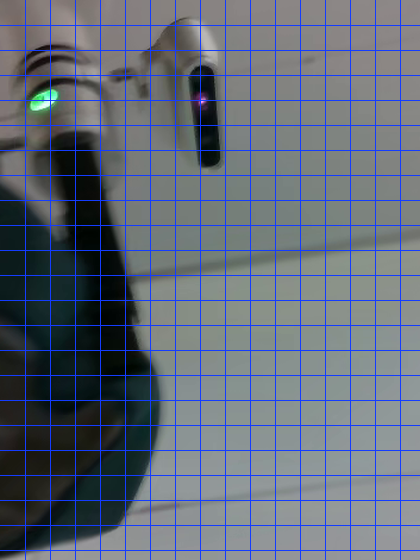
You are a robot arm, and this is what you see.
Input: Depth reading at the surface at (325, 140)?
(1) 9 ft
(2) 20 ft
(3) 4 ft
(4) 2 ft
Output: 3
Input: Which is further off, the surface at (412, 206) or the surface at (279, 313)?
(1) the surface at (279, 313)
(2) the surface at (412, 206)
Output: 2
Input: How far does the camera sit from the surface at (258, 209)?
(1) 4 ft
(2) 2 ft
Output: 1
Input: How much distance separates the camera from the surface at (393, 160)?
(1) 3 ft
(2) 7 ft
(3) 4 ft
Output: 3
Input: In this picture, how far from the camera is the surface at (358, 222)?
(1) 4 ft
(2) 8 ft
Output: 1
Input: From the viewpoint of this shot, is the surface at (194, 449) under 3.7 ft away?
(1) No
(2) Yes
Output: 2
